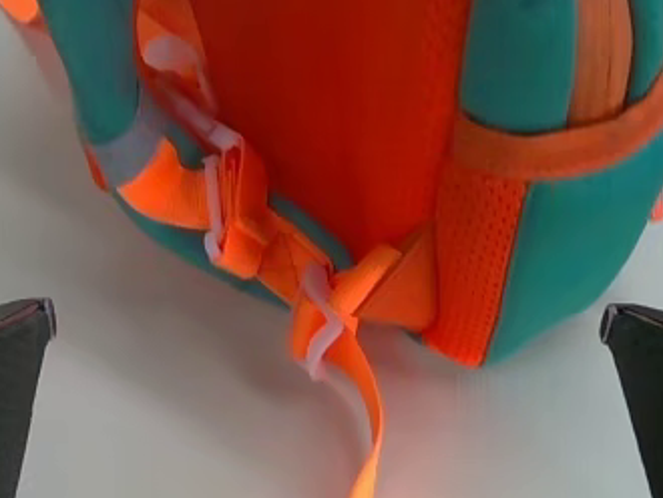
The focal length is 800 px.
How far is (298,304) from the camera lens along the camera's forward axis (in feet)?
0.68

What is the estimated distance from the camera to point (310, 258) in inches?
8.39

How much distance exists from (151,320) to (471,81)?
0.403ft

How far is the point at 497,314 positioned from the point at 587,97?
58 millimetres

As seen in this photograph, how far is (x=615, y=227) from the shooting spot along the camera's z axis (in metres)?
0.19

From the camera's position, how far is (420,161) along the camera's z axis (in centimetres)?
18.5

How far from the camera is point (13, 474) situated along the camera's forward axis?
0.09 m

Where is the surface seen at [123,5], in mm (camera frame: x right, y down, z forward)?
(-49, -57, 185)

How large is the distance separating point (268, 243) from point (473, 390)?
71mm

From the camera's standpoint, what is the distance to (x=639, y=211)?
0.19 m

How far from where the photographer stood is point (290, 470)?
0.21 meters

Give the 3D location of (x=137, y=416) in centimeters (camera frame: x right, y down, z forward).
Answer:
(-5.4, 4.6, 21.5)

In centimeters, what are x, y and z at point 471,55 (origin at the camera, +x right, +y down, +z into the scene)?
(2.8, -3.9, 16.2)

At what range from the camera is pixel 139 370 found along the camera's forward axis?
0.23 metres

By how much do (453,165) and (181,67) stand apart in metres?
0.12

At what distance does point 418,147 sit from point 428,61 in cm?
2.2

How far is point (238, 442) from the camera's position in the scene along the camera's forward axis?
21.1 centimetres

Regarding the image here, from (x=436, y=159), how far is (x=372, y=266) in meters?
0.03
